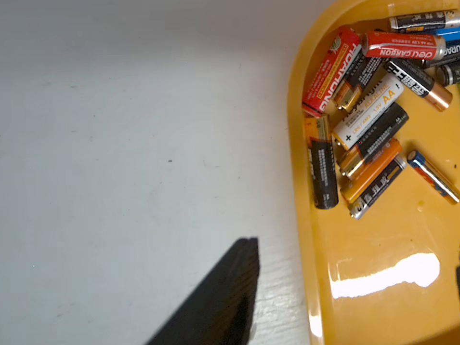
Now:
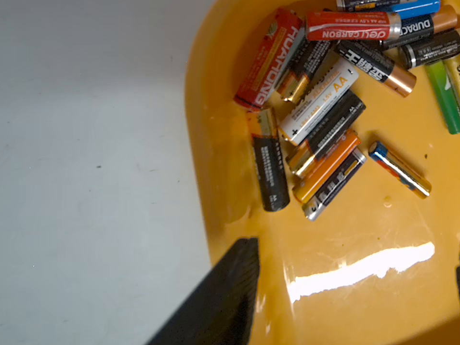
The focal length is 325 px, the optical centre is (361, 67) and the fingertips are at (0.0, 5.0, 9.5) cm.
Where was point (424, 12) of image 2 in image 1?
out of view
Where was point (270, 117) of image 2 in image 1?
[326, 123]
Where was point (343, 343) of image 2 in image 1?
[375, 338]
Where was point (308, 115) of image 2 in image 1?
[360, 123]
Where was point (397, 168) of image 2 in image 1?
[432, 175]
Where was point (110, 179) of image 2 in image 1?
[179, 173]
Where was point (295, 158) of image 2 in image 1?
[345, 161]
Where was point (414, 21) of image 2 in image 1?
[453, 44]
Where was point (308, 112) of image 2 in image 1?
[361, 120]
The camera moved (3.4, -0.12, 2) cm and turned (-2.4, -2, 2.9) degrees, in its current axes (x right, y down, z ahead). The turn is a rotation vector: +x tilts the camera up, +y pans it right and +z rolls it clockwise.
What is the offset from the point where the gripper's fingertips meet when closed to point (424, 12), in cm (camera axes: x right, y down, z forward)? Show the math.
Same point in image 1: out of view, so can't triangulate
Depth by eye ~ 17.5 cm
Right of the camera ~ 3.4 cm
Down from the camera ~ -2.8 cm
Offset = (right, down, depth) - fingertips = (3.4, -2.8, 17.5) - (0.0, 5.0, 9.5) = (3.4, -7.8, 8.0) cm
Between the fingers? no
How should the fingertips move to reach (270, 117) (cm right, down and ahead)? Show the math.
Same point in image 1: (326, 123)
Lens distortion: small
With the camera's turn undone = (326, 123) rotated by (2.4, 2, -2.9) degrees = (340, 110)
Shift in x = 340 - 270 = 70 px
Pixels from centre = 340 - 361 = -21 px
Depth = (focal length * move right - pixels from centre * move ahead) / shift = (325 * 3.4 - (-21) * 2) / 70 = (1105 - (-42)) / 70 = 1147 / 70 = 16.4 cm
Right of the camera ~ -4.5 cm
Down from the camera ~ 2.3 cm
Offset = (right, down, depth) - fingertips = (-4.5, 2.3, 16.4) - (0.0, 5.0, 9.5) = (-4.5, -2.7, 6.9) cm
Between the fingers? no
